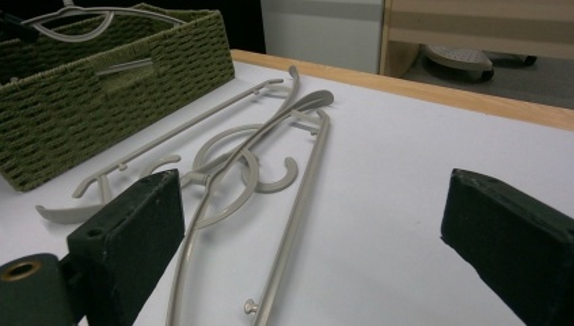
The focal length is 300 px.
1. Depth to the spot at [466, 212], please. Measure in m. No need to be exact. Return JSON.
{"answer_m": 0.09}
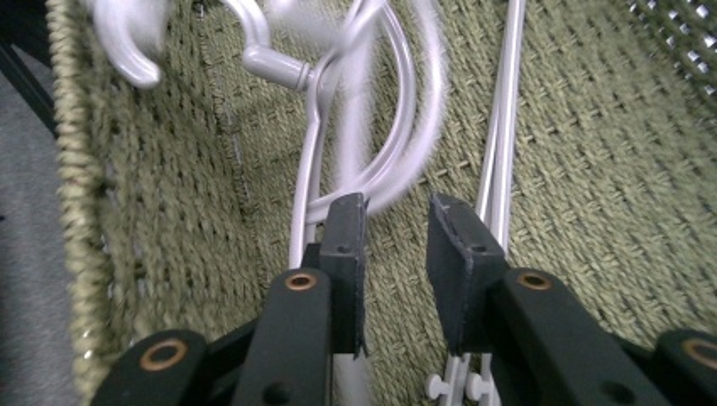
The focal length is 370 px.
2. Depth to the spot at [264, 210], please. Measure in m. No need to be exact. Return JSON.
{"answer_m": 0.21}
